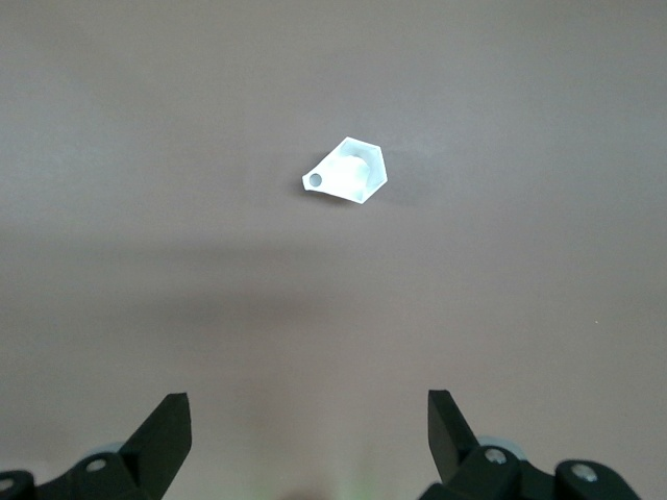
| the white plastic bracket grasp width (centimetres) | 10 |
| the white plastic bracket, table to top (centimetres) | 3 |
